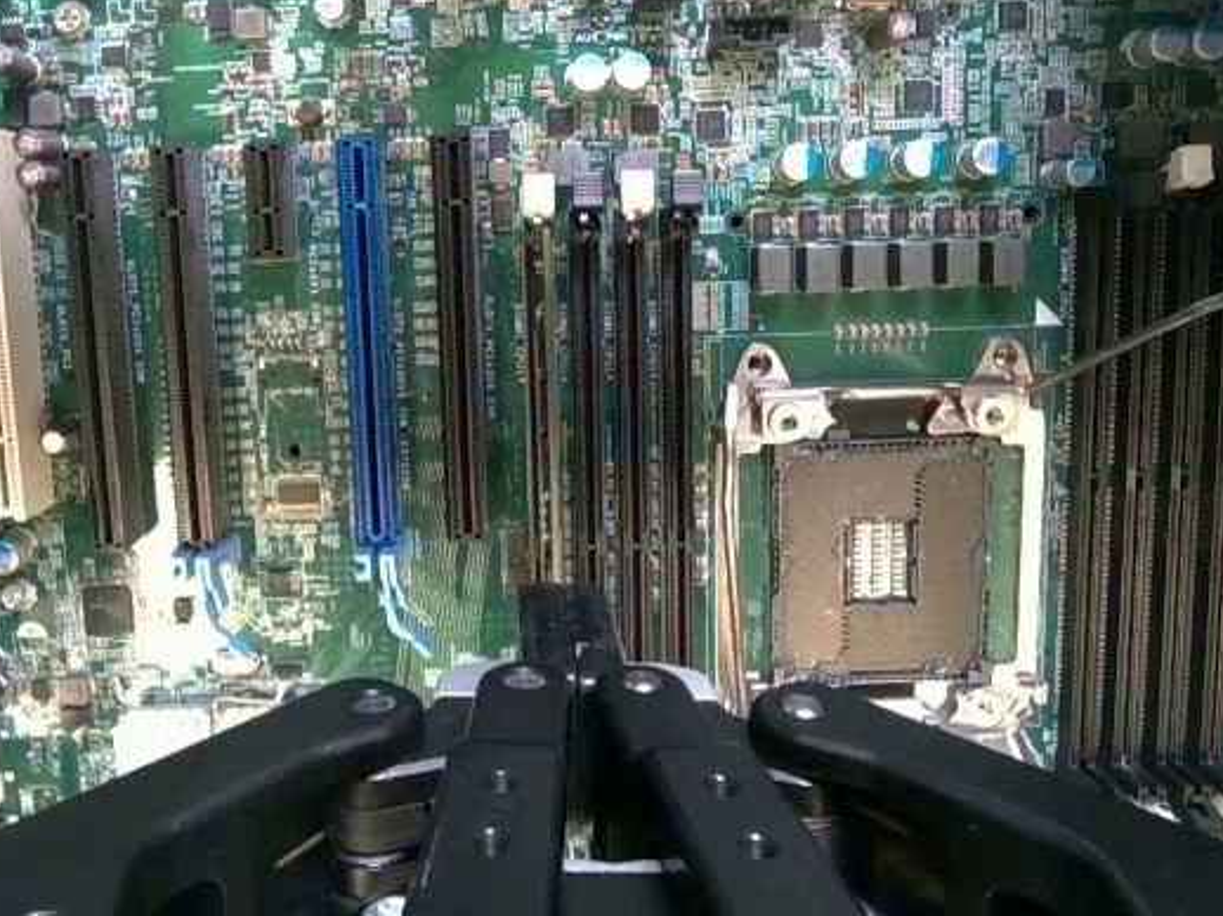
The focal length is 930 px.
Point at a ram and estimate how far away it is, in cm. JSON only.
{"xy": [544, 421], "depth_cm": 21.3}
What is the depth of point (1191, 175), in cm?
19.0
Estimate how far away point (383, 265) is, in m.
0.207
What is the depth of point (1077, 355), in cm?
21.2
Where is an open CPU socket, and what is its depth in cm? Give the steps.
Location: (893, 539)
Edge pixels: (770, 537), (1041, 532)
Span in the image = √((1041 - 770)² + (537 - 532)²) = 271 px
Real span ≈ 6.4 cm
Depth = focal length · real span / span in the image = 930 · 6.4 / 271 = 22.0 cm
